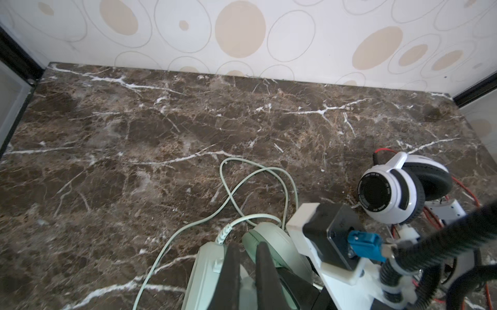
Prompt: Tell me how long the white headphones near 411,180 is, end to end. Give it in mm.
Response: 142 mm.

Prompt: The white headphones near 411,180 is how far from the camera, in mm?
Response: 279 mm.

